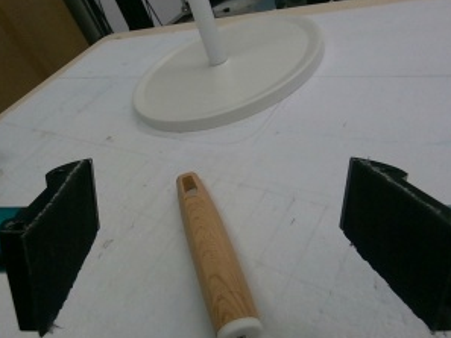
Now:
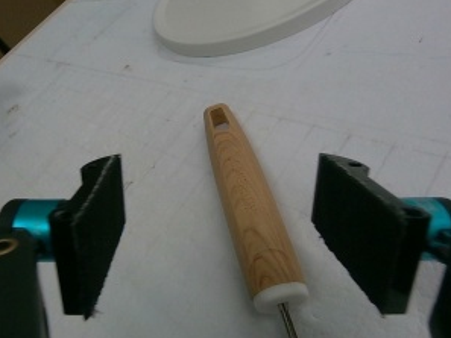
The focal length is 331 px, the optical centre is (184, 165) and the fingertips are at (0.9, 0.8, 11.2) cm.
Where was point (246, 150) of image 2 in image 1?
[212, 211]
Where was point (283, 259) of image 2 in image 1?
[241, 300]
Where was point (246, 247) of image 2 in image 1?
[211, 290]
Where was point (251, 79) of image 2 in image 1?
[216, 152]
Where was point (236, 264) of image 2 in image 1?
[203, 307]
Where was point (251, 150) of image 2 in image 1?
[216, 211]
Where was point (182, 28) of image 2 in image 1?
[159, 107]
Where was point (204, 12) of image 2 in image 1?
[177, 95]
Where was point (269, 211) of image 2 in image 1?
[230, 260]
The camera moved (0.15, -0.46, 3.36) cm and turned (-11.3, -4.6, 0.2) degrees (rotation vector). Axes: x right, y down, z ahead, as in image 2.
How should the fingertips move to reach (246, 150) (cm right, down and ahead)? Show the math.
In image 1: (212, 211)
Lens distortion: small
With the camera's turn undone = (212, 211) rotated by (11.3, 4.6, -0.2) degrees = (239, 145)
Shift in x = 239 - 246 = -7 px, too small to triangulate
Estimated depth ≈ 17.1 cm
Right of the camera = (x - centre x) × depth / focal length = (246 - 184) × 17.1 / 331 = 3.2 cm
Down from the camera = (y - centre y) × depth / focal length = (150 - 165) × 17.1 / 331 = -0.8 cm
From the fingertips = (right, down, depth) - fingertips = (3.2, -0.8, 17.1) - (0.9, 0.8, 11.2) = (2.3, -1.6, 5.9) cm
Between the fingers? no
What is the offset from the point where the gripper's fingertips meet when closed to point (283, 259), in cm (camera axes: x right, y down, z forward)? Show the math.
In image 1: (241, 300)
Lens distortion: small
With the camera's turn undone = (241, 300) rotated by (11.3, 4.6, -0.2) degrees = (265, 230)
Shift in y = 230 - 259 = -29 px
Pixels from centre = 230 - 165 = 65 px
Depth = (focal length × move down - pixels from centre × move ahead) / shift = (331 × (-0.46) - 65 × 3.36) / (-29) = (-152.26 - 218.4) / (-29) = -370.66 / (-29) = 12.8 cm
Right of the camera = (x - centre x) × depth / focal length = (283 - 184) × 12.8 / 331 = 3.8 cm
Down from the camera = (y - centre y) × depth / focal length = (259 - 165) × 12.8 / 331 = 3.6 cm
From the fingertips = (right, down, depth) - fingertips = (3.8, 3.6, 12.8) - (0.9, 0.8, 11.2) = (2.9, 2.8, 1.6) cm
Between the fingers? no
